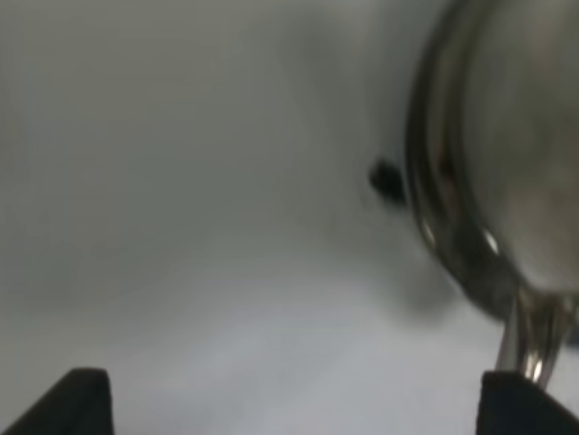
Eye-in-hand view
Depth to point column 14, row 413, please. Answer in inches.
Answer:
6.3 inches
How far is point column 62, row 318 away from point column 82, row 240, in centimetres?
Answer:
1.7 centimetres
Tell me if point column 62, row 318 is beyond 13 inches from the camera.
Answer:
no
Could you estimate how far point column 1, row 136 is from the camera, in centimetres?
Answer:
15.5 centimetres
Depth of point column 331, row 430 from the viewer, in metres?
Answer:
0.173 metres
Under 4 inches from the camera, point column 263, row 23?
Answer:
no
